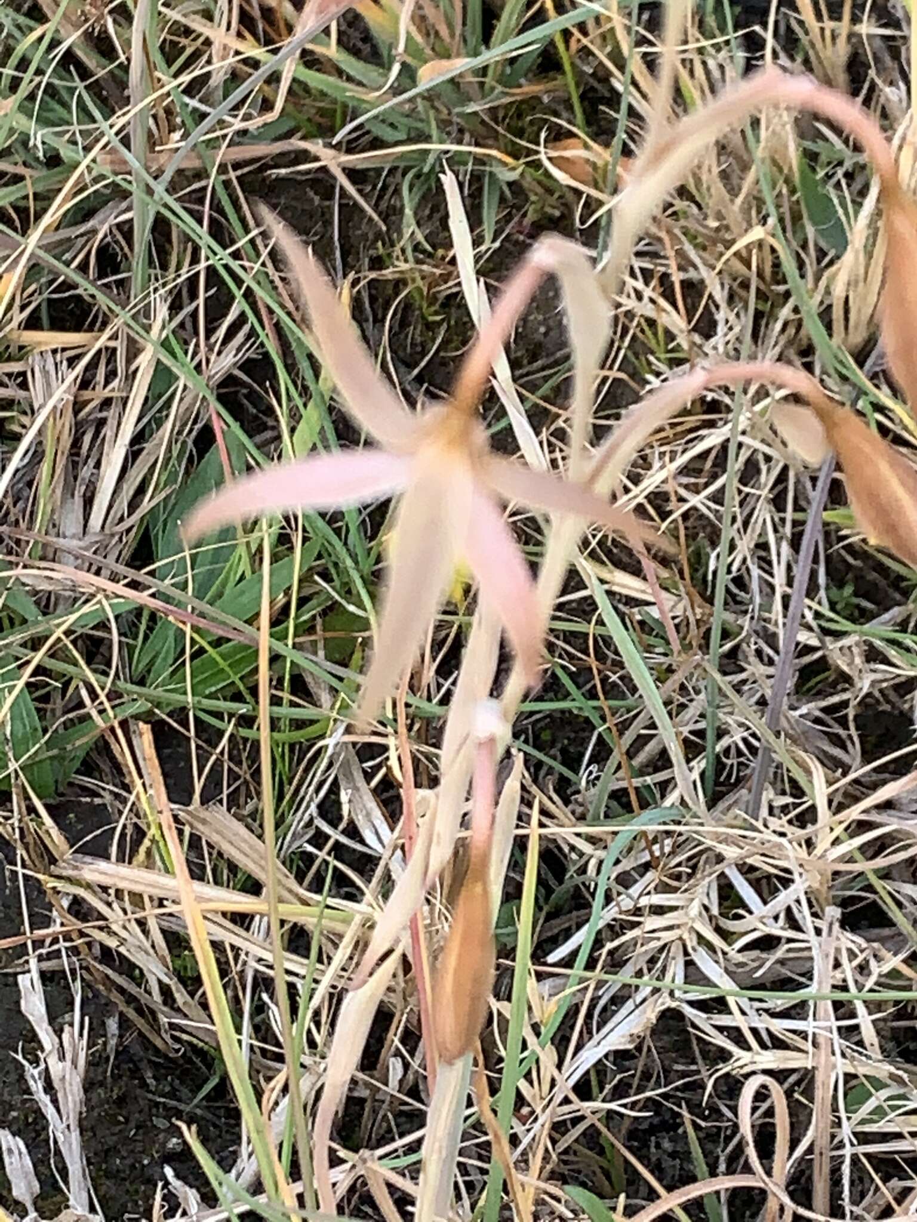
The spot at pixel column 444, row 447 is at a depth of 0.214 meters.
Going straight from the flower petal at pixel column 416, row 577 to the spot at pixel column 906, row 497 covers 0.071 meters.
The distance of the spot at pixel column 549, row 271 from the spot at pixel column 257, row 493 is about 0.043 meters.
Measured from the camera, the flower petal at pixel column 416, row 577 is 0.211 meters away.
From where the picture was taken, the spot at pixel column 906, row 497 is about 0.238 meters away.
The scene depth at the spot at pixel column 257, row 493 is 0.211 meters.
